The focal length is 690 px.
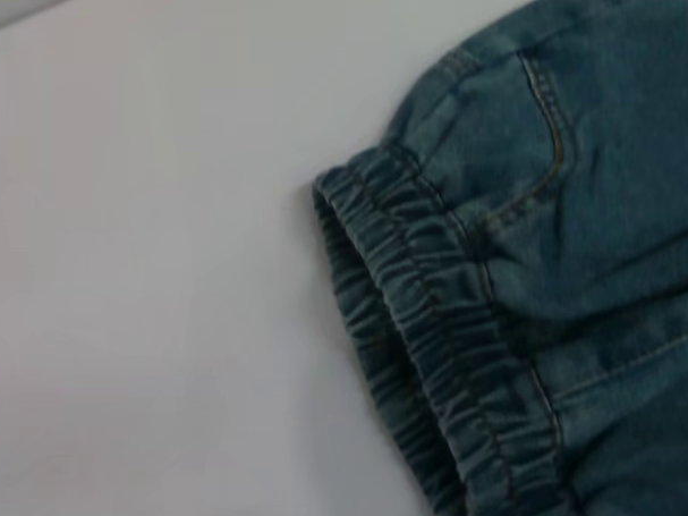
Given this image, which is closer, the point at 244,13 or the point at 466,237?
the point at 466,237

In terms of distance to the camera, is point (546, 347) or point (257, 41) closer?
point (546, 347)

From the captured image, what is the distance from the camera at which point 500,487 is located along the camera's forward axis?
26.5 cm

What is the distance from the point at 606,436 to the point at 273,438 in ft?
0.44

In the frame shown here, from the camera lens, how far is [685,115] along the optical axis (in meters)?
0.31

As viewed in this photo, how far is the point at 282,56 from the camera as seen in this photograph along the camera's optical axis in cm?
35.4

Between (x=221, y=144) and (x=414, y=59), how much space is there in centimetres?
10.4

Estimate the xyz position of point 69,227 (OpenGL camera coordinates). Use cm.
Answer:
(-13.4, 1.5, -33.8)

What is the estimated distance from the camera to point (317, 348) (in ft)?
0.99

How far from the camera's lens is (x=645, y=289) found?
0.27 metres

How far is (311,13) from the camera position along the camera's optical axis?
36.2 cm

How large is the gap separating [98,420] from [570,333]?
0.672ft

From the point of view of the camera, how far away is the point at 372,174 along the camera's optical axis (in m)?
0.31

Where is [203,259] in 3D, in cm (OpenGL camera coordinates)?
(-6.6, -0.1, -32.3)

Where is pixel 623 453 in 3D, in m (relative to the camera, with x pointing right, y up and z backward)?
(0.105, -0.074, -0.262)

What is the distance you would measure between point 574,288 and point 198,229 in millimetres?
170

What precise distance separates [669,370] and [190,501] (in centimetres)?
19.8

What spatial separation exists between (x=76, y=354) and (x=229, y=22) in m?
0.19

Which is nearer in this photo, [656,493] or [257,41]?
[656,493]

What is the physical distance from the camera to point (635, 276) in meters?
0.27

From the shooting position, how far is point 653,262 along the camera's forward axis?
0.885ft
